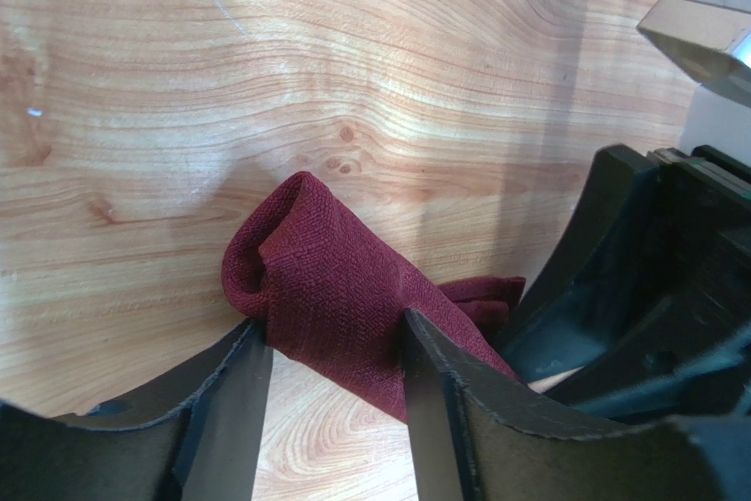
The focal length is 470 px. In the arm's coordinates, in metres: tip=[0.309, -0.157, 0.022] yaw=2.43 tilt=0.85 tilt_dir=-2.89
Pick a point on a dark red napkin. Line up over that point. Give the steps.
Dark red napkin: pixel (317, 278)
Where the gripper would land: (335, 322)
Gap right in the image ≈ -0.011 m
Gap up in the image ≈ 0.017 m
Image right, in the arm's axes = (cos(yaw), sin(yaw)) = (cos(2.43), sin(2.43)) = (-0.757, 0.653)
Image up, in the arm's axes = (-sin(yaw), cos(yaw)) = (-0.653, -0.757)
Move = gap right * image right + gap up * image up = -0.011 * (-0.757, 0.653) + 0.017 * (-0.653, -0.757) = (-0.003, -0.020) m
Target = tip + move = (0.309, -0.157) + (-0.003, -0.020) = (0.306, -0.177) m
Distance to move = sqrt((-0.003)^2 + (-0.020)^2) = 0.02022 m
Lined up already (within 0.02 m)? 0.02022 >= 0.02, so no
